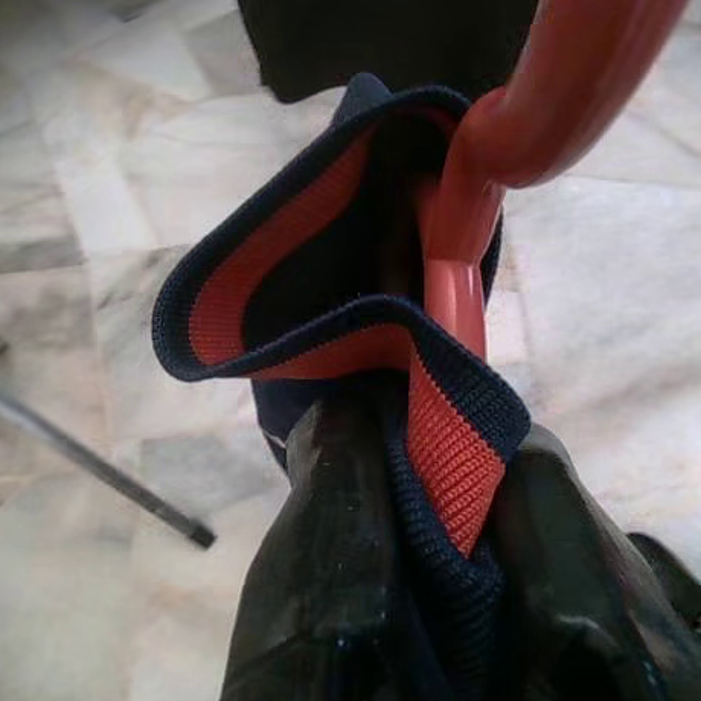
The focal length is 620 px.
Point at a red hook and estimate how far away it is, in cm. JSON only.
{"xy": [592, 49], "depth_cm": 5.2}
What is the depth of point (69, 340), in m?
0.898
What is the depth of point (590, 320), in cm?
84.0
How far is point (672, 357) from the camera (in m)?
0.808
